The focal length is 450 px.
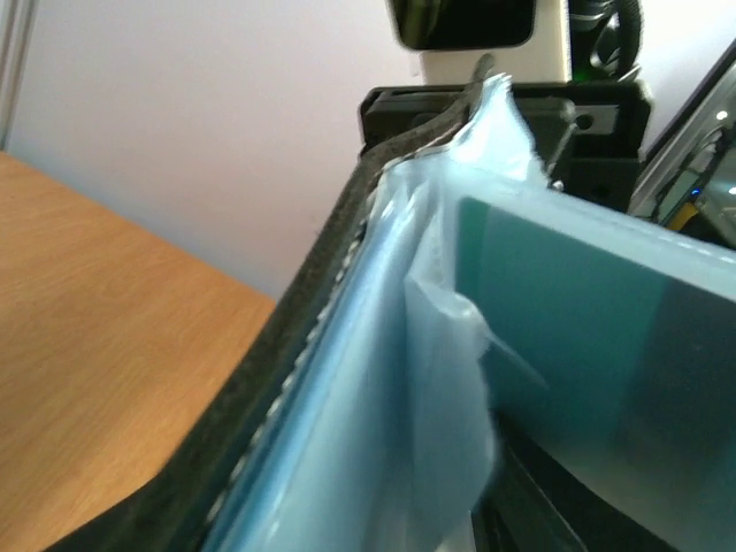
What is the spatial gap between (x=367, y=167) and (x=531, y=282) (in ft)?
0.106

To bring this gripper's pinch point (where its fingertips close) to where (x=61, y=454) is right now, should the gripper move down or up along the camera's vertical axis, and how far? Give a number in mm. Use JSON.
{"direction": "down", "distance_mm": 131}

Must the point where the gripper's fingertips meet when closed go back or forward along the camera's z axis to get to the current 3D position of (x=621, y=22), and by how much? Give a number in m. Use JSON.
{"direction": "forward", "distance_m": 0.120}

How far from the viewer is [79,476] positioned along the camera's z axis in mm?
396

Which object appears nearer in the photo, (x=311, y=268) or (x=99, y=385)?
(x=311, y=268)

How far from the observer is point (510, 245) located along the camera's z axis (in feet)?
0.226

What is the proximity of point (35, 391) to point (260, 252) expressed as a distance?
42.8cm

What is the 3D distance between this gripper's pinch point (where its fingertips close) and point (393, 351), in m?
0.034

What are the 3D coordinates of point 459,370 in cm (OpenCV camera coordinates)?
(1.4, 1.5, 6.7)

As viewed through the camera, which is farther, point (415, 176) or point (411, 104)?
point (411, 104)

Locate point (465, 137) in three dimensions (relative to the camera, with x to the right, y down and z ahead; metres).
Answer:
(0.019, -0.026, 0.085)

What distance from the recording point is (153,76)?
0.741m

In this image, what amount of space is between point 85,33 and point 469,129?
0.879 meters

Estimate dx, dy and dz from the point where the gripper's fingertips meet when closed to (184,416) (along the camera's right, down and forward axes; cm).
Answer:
(-20.3, 12.8, 40.8)

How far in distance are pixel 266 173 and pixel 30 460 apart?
0.523 meters

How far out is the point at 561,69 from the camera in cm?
15.4

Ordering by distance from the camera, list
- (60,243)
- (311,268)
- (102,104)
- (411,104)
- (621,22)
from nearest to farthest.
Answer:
(311,268) < (411,104) < (621,22) < (60,243) < (102,104)

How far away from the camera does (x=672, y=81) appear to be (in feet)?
2.177

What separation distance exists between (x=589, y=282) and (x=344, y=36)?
0.728m

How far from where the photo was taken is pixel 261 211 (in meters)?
0.792

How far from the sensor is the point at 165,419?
48.9 cm

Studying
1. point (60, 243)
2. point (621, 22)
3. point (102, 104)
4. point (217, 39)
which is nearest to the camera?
point (621, 22)

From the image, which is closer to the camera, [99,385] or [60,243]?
[99,385]

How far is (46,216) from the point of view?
68.7 centimetres

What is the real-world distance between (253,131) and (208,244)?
220 millimetres

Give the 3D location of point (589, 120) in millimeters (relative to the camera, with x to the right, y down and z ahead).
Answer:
(78, -53, 154)

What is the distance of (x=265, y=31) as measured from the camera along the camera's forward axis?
0.700 m
